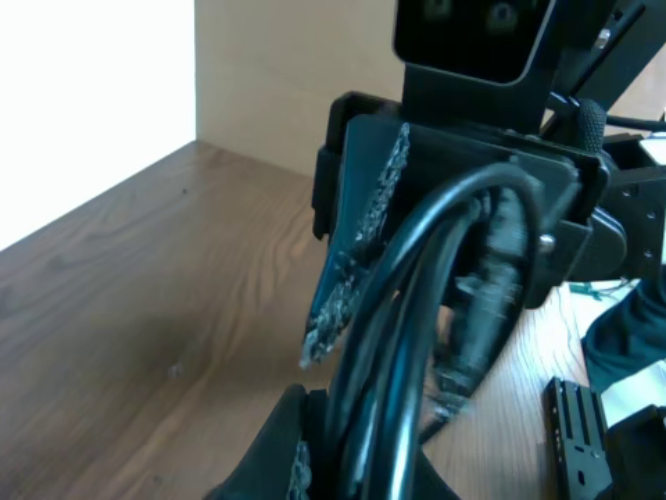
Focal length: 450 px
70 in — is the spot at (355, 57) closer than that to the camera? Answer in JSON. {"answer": true}
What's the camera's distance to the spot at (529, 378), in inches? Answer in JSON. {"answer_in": 23.6}
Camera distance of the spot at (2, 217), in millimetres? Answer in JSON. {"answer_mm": 587}
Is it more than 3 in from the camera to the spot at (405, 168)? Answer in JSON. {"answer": true}
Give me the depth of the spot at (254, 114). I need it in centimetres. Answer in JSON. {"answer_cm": 90.6}
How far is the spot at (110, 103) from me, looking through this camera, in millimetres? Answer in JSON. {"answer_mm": 706}
